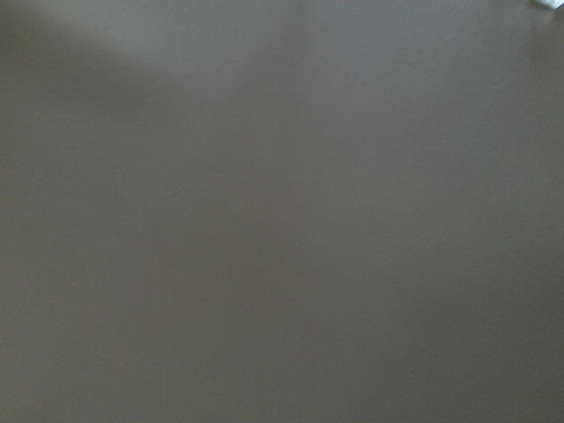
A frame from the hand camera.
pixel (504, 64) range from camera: 33 centimetres
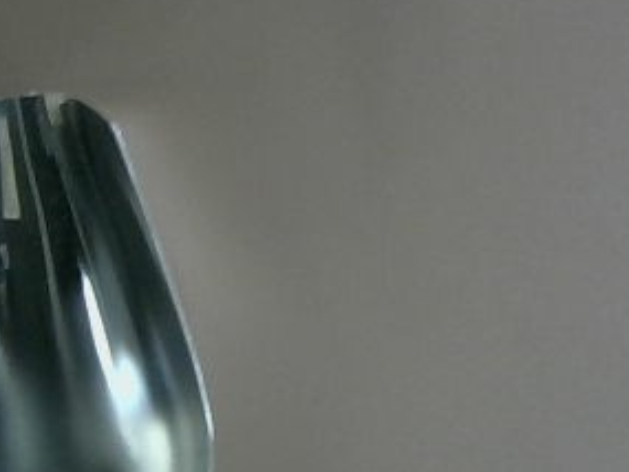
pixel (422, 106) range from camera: 29 centimetres
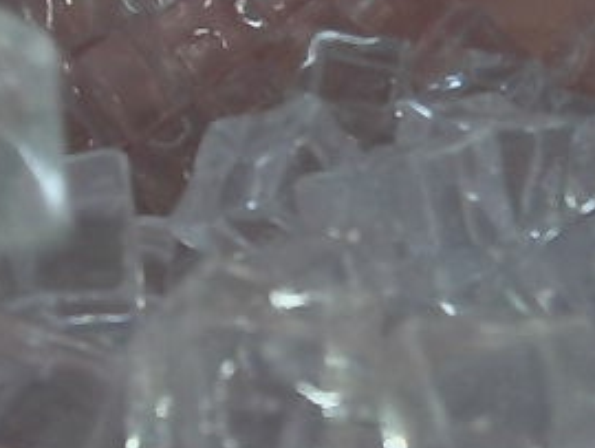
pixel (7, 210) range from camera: 12 centimetres
